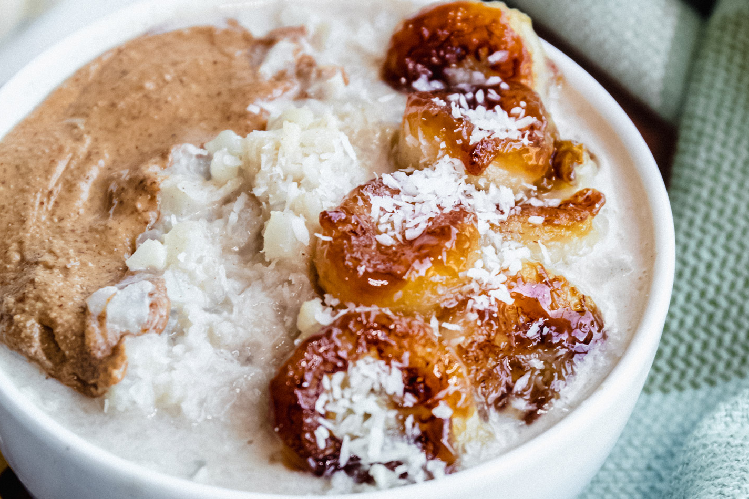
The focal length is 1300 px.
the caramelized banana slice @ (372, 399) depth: 0.20 metres
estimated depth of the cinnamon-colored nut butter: 0.24 metres
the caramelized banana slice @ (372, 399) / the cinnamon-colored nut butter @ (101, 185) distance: 0.07 metres
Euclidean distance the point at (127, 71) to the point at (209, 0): 0.03 metres
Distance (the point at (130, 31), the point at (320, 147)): 0.06 metres
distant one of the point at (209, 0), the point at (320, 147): The point at (209, 0)
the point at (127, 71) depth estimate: 0.26 metres
